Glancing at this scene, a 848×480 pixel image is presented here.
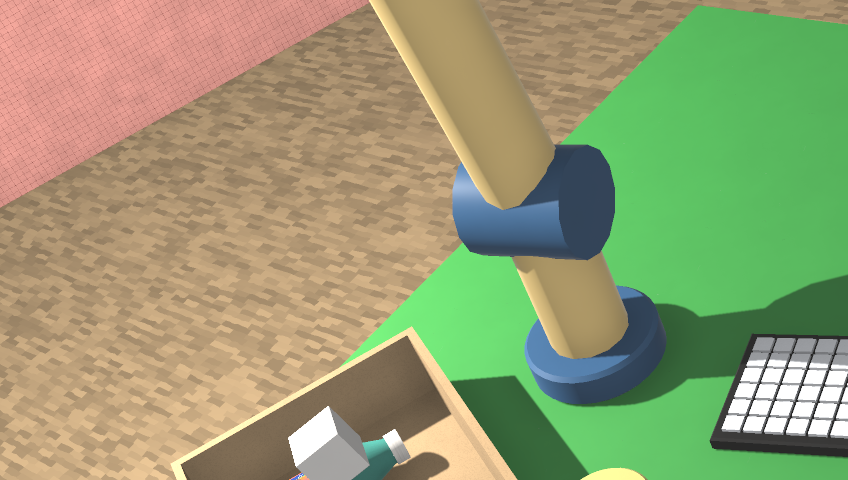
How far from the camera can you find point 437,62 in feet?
4.44

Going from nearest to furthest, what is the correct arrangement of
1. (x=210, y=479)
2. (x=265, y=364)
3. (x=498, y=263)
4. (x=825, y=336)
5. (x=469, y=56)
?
1. (x=469, y=56)
2. (x=825, y=336)
3. (x=210, y=479)
4. (x=498, y=263)
5. (x=265, y=364)

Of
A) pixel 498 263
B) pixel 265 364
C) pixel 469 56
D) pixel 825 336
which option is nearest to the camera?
pixel 469 56

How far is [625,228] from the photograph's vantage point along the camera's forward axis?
1749 millimetres

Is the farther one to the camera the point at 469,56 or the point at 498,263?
the point at 498,263

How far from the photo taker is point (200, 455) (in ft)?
5.26

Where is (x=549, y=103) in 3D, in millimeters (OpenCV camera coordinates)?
(276, -300, 3774)

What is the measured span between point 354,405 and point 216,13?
282.6 cm

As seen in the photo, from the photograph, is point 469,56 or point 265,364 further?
point 265,364

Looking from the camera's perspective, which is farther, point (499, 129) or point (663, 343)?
point (663, 343)

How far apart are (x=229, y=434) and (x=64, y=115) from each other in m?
2.84

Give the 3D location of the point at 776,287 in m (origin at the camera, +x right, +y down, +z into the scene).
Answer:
(0.327, 0.044, 1.596)

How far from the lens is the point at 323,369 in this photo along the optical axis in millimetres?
3340

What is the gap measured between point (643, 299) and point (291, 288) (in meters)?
2.05

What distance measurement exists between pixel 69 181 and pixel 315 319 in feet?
3.69

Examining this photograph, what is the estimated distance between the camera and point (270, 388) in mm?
3356

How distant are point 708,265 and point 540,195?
0.28 meters

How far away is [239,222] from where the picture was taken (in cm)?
387.3

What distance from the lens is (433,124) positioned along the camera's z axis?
12.753 ft

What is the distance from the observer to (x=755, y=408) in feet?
4.79

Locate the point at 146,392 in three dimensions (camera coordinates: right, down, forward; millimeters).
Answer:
(-565, 311, 3501)

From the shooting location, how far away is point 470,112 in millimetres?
1388

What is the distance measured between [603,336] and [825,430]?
22.9cm
